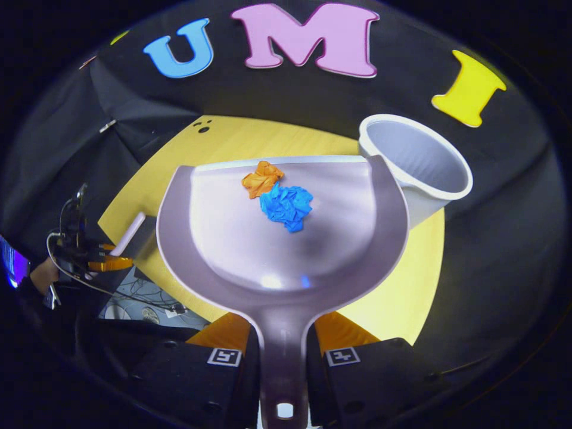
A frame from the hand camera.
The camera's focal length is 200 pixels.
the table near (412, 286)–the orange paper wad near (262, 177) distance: 335 mm
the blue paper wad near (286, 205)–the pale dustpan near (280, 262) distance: 54 mm
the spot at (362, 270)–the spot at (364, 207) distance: 65 mm
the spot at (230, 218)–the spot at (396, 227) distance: 142 mm
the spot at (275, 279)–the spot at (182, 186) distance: 133 mm
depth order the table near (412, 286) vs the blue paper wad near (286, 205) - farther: the table
